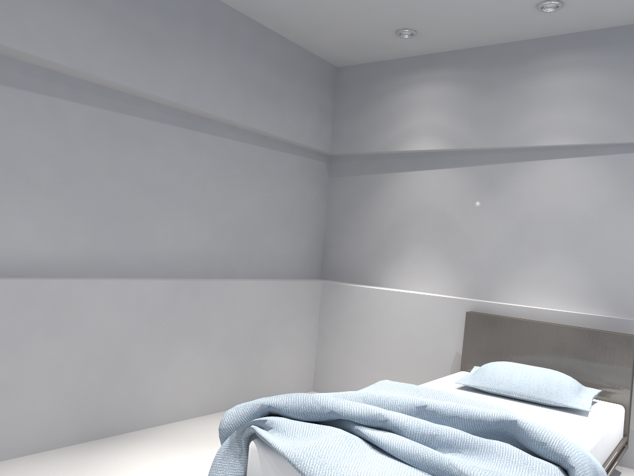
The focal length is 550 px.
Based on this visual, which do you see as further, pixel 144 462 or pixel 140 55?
pixel 140 55

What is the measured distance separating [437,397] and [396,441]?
31.7 inches

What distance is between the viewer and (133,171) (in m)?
3.32

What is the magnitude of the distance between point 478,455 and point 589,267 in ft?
6.73

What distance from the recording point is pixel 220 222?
391 cm

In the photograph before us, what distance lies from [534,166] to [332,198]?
1.73 metres

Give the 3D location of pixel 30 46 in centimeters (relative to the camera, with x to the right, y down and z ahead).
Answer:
(-138, -93, 266)

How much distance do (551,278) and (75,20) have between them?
327 centimetres

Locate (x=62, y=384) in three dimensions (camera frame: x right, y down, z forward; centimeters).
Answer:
(-136, 78, 293)

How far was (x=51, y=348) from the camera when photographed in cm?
287

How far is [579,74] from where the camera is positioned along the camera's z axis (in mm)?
3628

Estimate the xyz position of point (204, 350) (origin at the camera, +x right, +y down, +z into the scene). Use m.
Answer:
(-0.74, 0.74, 3.64)

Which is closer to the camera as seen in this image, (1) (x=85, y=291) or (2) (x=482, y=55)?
(1) (x=85, y=291)

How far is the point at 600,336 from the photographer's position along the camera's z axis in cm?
330

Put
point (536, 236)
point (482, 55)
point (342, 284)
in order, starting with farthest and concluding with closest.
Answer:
point (342, 284), point (482, 55), point (536, 236)

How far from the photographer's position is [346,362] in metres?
4.36

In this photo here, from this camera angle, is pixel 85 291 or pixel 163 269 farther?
pixel 163 269

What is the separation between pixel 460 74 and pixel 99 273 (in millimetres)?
2887

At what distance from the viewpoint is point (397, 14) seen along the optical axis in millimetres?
3611

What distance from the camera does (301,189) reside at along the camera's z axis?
15.1ft

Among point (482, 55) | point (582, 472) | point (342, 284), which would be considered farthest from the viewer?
point (342, 284)

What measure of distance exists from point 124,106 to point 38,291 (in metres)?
1.17

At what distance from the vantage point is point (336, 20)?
379cm
